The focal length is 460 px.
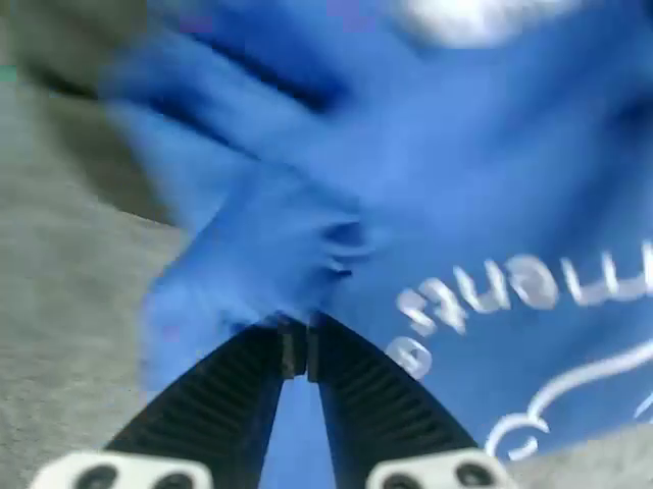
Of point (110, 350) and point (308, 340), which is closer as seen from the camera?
point (308, 340)

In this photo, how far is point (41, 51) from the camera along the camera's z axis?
117 mm

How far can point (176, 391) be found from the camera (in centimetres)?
9.4

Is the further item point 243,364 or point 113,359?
point 113,359

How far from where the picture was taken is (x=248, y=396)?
0.317 ft

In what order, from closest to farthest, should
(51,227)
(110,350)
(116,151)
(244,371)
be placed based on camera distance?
(244,371) → (116,151) → (51,227) → (110,350)

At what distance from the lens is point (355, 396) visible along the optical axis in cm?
9.8

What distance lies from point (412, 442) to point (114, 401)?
0.151 meters

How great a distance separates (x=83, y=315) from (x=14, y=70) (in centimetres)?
8.5

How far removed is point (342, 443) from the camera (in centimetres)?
8.9

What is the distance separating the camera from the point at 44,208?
0.480 ft

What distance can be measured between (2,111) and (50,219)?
35 millimetres

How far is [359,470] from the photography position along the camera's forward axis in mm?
80

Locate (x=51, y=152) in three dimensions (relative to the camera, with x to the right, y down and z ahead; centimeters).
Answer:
(-8.4, -2.7, 13.6)

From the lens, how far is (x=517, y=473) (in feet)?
0.656

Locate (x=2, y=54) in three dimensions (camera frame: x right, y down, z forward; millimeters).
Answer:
(-89, -51, 121)

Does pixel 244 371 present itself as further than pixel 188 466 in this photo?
Yes

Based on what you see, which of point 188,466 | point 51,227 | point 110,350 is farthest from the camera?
point 110,350

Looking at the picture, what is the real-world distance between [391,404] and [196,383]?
0.041m

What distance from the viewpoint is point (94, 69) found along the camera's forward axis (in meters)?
0.119

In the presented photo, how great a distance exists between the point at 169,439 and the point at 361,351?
4.8 centimetres

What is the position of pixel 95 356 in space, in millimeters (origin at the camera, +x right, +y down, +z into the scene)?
(-93, 43, 177)

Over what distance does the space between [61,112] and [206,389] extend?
8.6 centimetres
